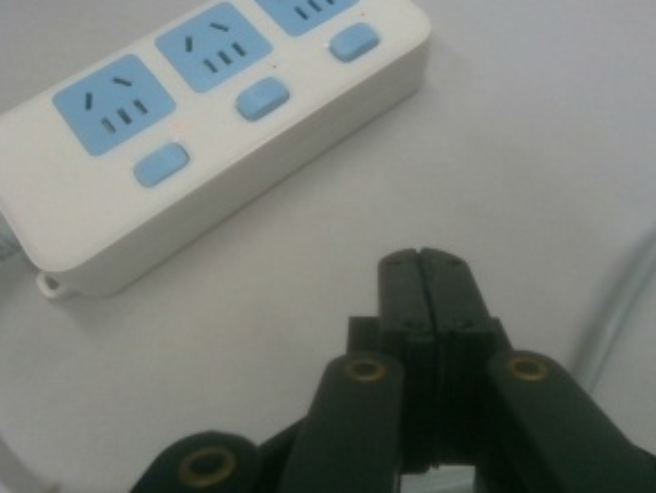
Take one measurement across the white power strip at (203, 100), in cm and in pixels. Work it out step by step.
True size ≈ 7.4 cm
Endpoints: (162, 27), (257, 195)
Size in pixels = √((257 − 162)² + (195 − 27)²) = 193 px
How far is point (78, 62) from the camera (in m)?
0.219
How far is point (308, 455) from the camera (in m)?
0.056
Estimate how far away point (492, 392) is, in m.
0.070
